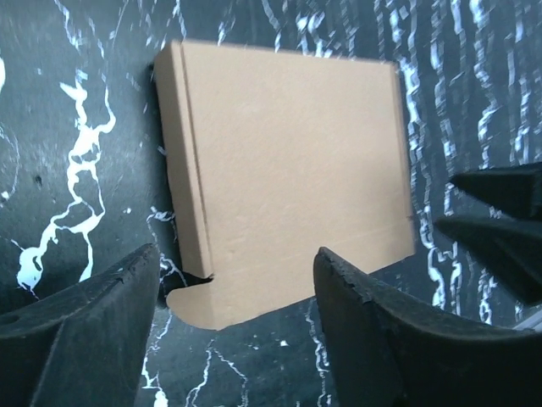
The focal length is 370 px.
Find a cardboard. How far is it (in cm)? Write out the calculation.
Pixel: (283, 131)
Endpoints: (278, 53), (292, 302)
Apparent span = sqrt((292 - 278)^2 + (302 - 53)^2) = 249 px
Real span: about 15.8 cm
Depth = focal length * real span / apparent span = 370 * 15.8 / 249 = 23.5 cm
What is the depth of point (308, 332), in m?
0.29
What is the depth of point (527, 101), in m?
0.54
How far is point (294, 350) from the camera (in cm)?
27.8
